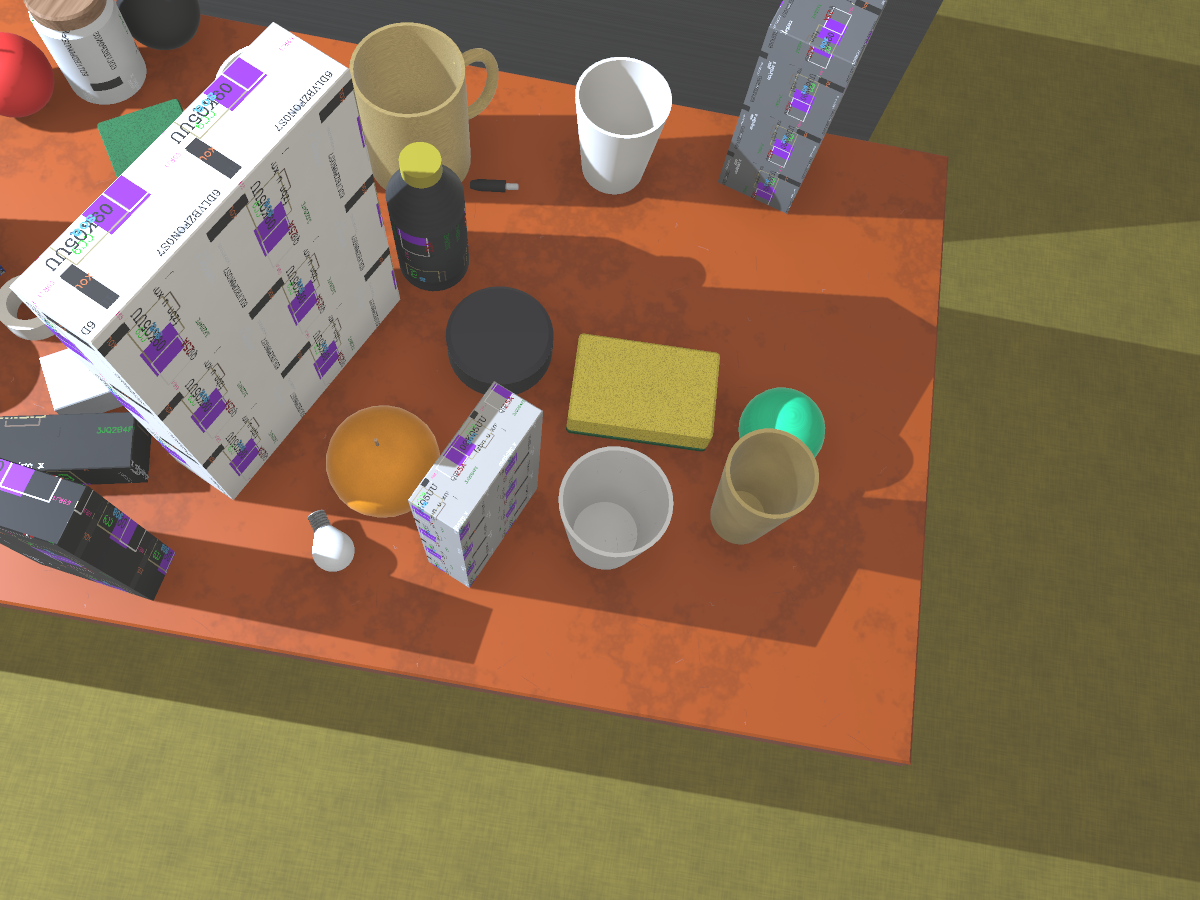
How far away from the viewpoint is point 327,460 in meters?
0.757

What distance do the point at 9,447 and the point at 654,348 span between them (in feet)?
1.587

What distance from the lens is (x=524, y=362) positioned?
0.815m

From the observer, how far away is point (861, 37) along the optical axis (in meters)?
0.742

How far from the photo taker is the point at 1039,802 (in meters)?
1.371

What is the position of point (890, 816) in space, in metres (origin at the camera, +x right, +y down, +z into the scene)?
(0.376, 0.474, 1.350)

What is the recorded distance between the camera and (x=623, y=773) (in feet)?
4.400

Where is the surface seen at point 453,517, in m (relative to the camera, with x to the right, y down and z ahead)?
(-0.089, 0.041, 0.631)

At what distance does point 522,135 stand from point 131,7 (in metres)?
0.338

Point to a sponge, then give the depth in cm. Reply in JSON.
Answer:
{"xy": [643, 392], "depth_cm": 81.6}

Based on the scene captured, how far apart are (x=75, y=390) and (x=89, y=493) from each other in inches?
7.77

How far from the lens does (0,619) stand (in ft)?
4.401

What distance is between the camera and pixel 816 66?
752 millimetres

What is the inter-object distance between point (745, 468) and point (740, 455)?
3.6 cm

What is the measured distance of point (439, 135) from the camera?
0.818 m

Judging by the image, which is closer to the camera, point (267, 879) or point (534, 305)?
point (534, 305)

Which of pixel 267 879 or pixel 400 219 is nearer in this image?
pixel 400 219

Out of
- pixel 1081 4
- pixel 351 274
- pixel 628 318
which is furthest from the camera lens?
pixel 1081 4
